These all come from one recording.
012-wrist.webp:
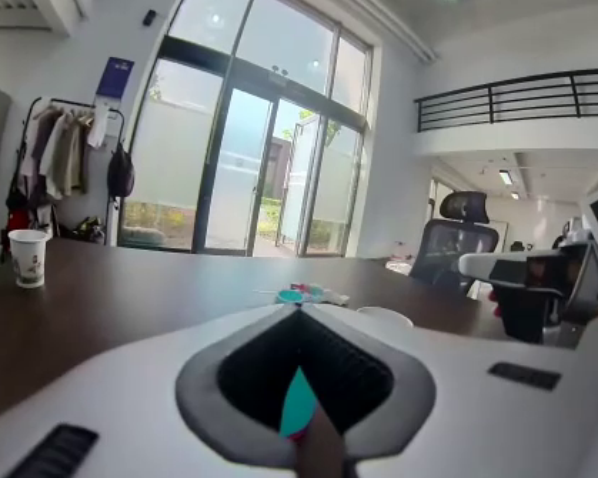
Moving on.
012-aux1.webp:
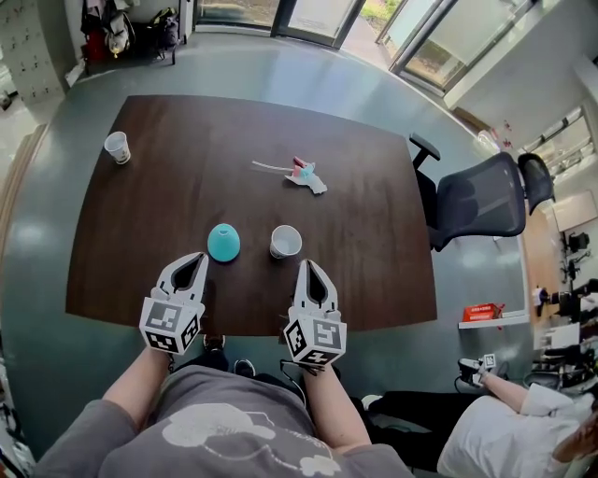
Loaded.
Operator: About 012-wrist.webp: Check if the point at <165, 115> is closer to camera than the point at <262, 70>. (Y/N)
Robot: Y
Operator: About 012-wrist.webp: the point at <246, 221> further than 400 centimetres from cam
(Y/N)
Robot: N
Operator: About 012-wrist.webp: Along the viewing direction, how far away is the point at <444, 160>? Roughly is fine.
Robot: 433 centimetres
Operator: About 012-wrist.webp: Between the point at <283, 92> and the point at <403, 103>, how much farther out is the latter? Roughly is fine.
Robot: 88 centimetres
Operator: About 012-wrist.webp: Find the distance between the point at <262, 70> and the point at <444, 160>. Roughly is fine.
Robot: 450 centimetres
